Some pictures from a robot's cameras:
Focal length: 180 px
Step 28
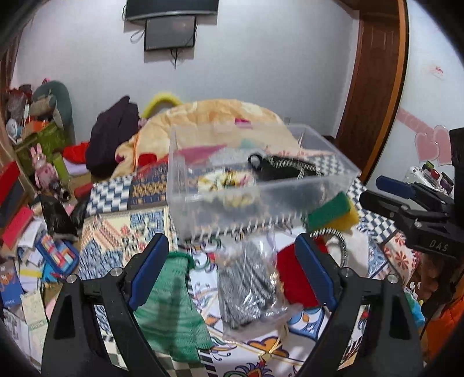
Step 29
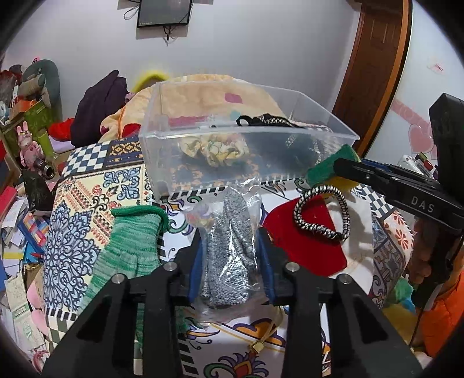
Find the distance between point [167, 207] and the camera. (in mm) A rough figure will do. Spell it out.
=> one hundred sixty-seven millimetres
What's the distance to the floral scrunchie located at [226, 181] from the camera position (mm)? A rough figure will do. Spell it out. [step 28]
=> two hundred sixty-two millimetres
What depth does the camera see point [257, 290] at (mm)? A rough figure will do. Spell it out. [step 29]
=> ninety-two millimetres
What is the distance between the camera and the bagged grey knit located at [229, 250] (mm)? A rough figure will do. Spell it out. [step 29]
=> one hundred three millimetres
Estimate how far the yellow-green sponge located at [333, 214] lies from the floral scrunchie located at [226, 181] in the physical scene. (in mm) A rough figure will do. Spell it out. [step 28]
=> one hundred fifty-five millimetres
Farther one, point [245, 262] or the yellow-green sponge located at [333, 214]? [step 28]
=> the yellow-green sponge located at [333, 214]
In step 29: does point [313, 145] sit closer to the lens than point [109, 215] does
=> no
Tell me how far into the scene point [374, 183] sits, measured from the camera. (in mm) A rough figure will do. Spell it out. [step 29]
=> one hundred fourteen millimetres
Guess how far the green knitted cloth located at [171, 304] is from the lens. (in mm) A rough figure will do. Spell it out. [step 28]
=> one hundred twenty-four millimetres
